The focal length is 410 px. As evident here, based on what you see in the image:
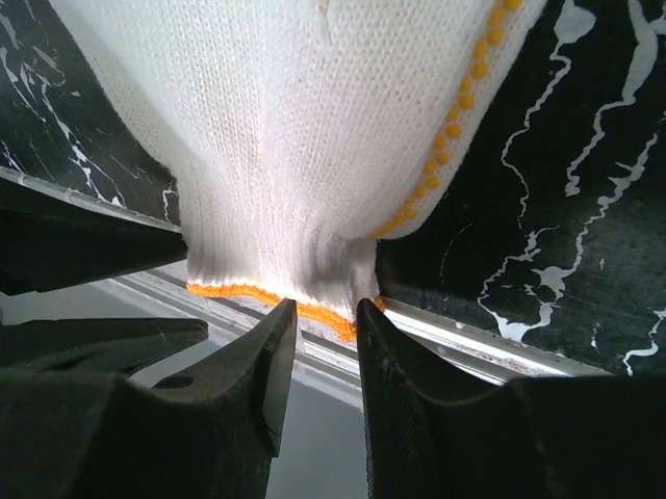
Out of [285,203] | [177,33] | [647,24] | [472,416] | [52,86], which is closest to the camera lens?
[472,416]

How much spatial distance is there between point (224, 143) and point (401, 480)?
0.100 meters

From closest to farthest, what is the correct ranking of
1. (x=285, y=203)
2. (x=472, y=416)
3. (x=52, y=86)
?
(x=472, y=416), (x=285, y=203), (x=52, y=86)

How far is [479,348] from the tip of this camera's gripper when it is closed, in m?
0.062

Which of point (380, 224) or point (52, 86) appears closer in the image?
point (380, 224)

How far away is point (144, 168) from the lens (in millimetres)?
190

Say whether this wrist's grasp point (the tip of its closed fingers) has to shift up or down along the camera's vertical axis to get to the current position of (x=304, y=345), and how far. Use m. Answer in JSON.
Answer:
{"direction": "down", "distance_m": 0.030}

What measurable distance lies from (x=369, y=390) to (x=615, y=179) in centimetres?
7.8

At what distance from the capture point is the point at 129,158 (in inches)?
7.49

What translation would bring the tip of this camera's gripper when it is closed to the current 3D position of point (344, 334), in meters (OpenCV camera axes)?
(0.007, 0.012, 0.013)

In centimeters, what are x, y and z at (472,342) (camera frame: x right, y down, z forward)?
(5.4, 3.4, 15.7)

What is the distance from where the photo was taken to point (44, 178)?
248 mm

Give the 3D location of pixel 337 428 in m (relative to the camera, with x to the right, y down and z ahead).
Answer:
(0.002, 0.114, 0.265)

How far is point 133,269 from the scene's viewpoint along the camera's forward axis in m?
0.169

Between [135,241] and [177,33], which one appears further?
[135,241]

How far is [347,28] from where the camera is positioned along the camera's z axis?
87 millimetres

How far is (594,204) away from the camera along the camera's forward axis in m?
0.103

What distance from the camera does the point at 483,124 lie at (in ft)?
0.342

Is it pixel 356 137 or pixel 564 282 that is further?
pixel 564 282

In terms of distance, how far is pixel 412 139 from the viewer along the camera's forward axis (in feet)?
0.316

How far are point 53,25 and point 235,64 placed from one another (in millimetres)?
106

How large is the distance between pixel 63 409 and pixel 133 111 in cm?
12.5

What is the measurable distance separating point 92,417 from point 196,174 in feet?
0.397

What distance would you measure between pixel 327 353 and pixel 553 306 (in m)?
0.119

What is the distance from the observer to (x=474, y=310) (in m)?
0.146

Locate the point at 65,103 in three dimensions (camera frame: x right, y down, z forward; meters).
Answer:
(-0.125, -0.070, 0.187)

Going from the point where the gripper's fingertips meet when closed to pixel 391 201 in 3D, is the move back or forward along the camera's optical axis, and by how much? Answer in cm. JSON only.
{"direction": "back", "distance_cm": 3.7}
